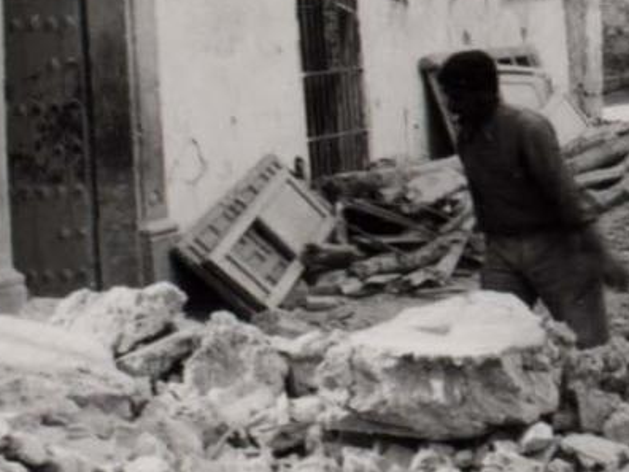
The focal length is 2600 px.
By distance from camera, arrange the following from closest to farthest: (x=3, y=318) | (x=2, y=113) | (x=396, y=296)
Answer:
1. (x=3, y=318)
2. (x=2, y=113)
3. (x=396, y=296)

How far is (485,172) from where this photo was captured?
894 cm

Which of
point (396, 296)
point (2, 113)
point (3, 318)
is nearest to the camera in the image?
point (3, 318)

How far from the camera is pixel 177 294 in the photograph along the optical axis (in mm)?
8137

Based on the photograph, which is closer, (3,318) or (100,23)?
(3,318)

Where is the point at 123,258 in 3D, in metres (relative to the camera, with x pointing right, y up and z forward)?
(-0.98, -0.11, 13.51)

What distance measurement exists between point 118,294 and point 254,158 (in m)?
6.87

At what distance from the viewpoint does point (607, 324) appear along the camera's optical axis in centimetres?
913

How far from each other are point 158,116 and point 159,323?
225 inches

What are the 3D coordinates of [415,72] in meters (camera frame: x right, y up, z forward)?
(0.69, 1.12, 17.77)

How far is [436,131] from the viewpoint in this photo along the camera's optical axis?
17972 mm

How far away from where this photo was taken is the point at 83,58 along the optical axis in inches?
530

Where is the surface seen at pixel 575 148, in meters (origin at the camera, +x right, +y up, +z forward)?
(1.92, 0.64, 19.05)

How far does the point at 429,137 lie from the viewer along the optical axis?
17.9 meters

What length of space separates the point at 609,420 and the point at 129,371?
1.43 meters

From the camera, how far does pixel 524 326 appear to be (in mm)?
7625

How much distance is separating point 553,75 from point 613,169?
3054mm

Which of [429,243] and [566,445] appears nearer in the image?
[566,445]

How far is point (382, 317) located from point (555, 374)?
19.2ft

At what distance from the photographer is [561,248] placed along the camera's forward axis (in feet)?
29.4

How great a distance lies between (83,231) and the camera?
13.5 m

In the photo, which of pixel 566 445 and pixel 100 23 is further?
pixel 100 23

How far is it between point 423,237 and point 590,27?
7.13 meters
